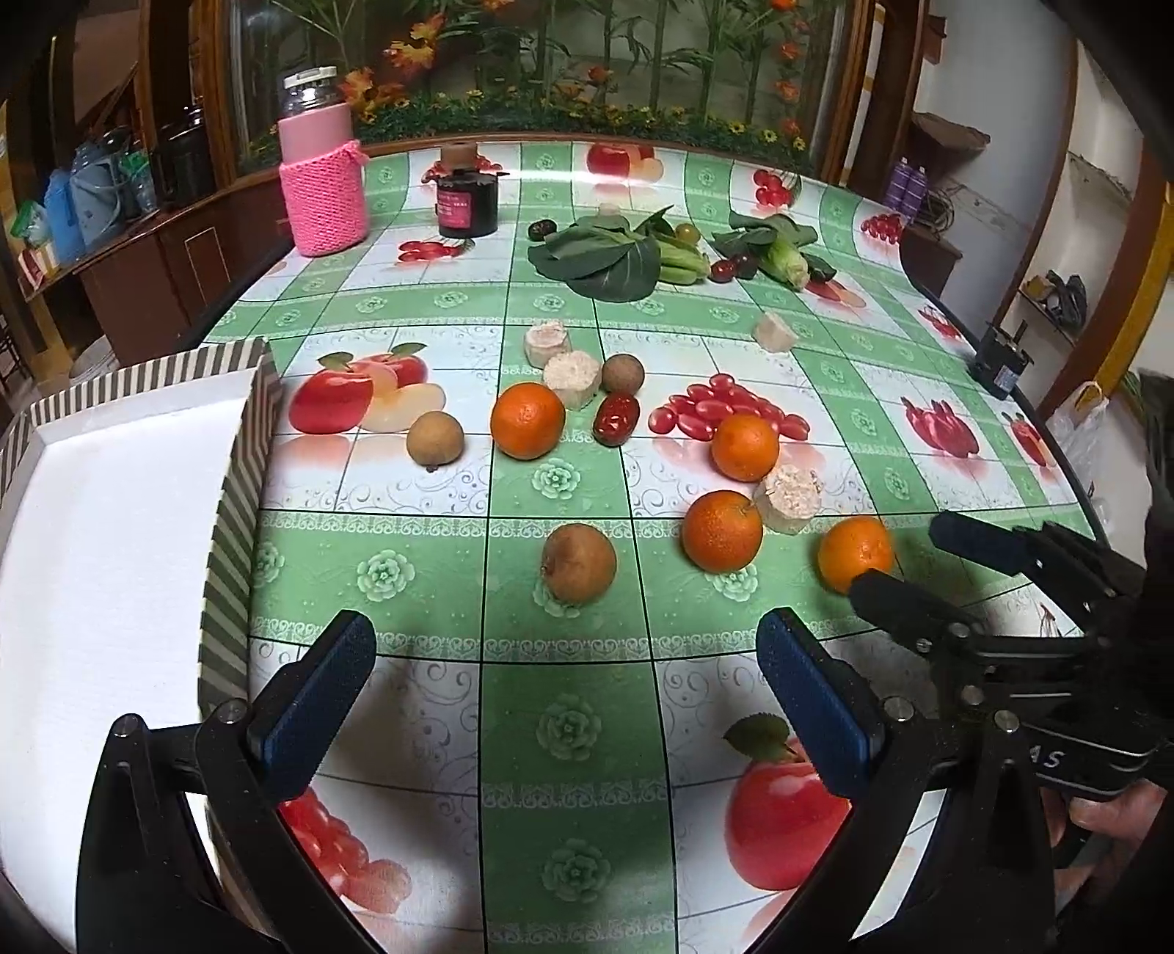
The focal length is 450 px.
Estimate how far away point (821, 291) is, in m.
0.37
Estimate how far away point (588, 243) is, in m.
0.31
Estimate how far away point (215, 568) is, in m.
0.11
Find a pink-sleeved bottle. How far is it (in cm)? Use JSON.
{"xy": [323, 191], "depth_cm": 29.3}
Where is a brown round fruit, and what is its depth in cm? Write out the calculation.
Location: (579, 563)
Opposite edges: (579, 523), (579, 606)
Size in pixels = 606 - 523 = 83 px
Actual size: about 2.8 cm
Depth = focal length * actual size / size in pixels = 450 * 2.8 / 83 = 15.2 cm
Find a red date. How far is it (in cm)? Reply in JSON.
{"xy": [614, 417], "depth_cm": 19.9}
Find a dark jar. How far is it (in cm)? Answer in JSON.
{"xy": [468, 198], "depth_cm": 33.2}
